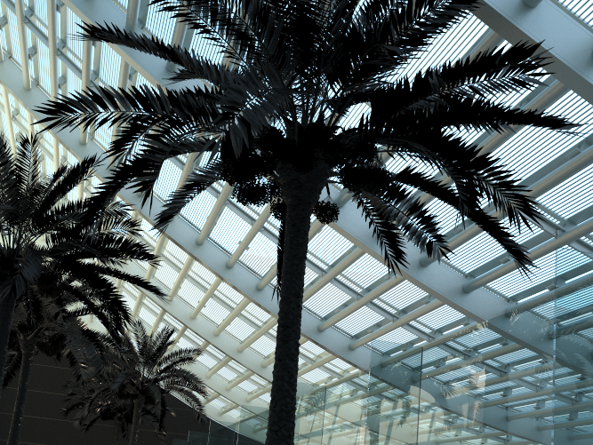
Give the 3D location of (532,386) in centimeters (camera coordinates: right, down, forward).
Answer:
(165, 114, 538)

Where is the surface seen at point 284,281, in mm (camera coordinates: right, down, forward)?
(-115, 584, 7711)

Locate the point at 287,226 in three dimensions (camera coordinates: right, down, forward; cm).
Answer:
(-9, 5, 794)

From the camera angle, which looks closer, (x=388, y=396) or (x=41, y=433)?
(x=388, y=396)

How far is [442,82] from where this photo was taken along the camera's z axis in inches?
292

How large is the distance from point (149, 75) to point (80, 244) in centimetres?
376

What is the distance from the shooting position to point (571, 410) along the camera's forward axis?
4.27 m

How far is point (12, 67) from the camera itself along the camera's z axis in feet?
65.5

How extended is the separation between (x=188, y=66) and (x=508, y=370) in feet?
14.2

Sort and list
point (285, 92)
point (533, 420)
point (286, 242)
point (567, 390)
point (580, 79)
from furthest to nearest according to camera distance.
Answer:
1. point (580, 79)
2. point (286, 242)
3. point (285, 92)
4. point (533, 420)
5. point (567, 390)

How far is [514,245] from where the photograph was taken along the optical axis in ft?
27.7

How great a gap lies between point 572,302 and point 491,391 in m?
1.63

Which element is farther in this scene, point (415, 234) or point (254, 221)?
point (254, 221)

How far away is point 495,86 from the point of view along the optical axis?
819cm

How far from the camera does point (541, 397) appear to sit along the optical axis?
525 cm

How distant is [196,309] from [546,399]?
19783mm

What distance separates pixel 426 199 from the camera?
1269 centimetres

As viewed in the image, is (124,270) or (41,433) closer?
(124,270)

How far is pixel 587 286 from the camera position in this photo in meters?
4.56

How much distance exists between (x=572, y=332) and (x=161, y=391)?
22198mm

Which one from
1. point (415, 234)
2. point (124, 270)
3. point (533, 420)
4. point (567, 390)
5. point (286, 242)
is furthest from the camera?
point (124, 270)

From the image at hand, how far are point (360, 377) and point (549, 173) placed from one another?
165 inches

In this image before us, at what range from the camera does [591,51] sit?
8.95 metres
